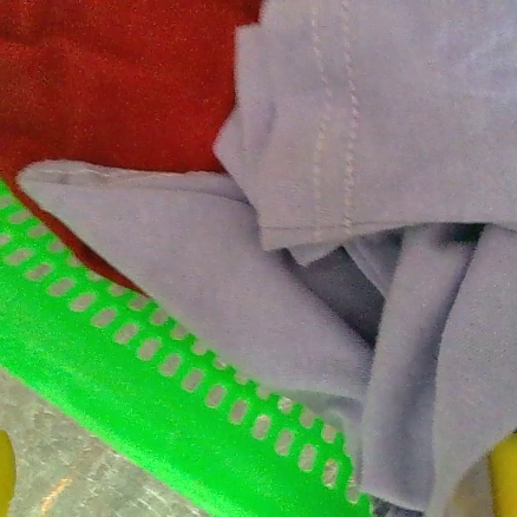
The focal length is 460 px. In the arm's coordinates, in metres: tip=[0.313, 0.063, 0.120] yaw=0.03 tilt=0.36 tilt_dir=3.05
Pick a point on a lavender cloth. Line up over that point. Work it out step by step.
Lavender cloth: at (427, 177)
Going straight down, the gripper lands at: (280, 382)
Offset right in the picture ≈ 0.027 m
Offset up in the picture ≈ 0.051 m
Picture right, in the arm's axes = (cos(yaw), sin(yaw)) = (cos(0.03), sin(0.03)) = (1.000, 0.030)
Picture up, in the arm's axes = (-sin(yaw), cos(yaw)) = (-0.030, 1.000)
Move = offset right * picture right + offset up * picture up = 0.027 * (1.000, 0.030) + 0.051 * (-0.030, 1.000) = (0.025, 0.052) m
Target = tip + move = (0.313, 0.063) + (0.025, 0.052) = (0.338, 0.115) m
Distance to move = sqrt(0.025^2 + 0.052^2) = 0.058 m
Lined up already (within 0.02 m)? 0.058 >= 0.02, so no
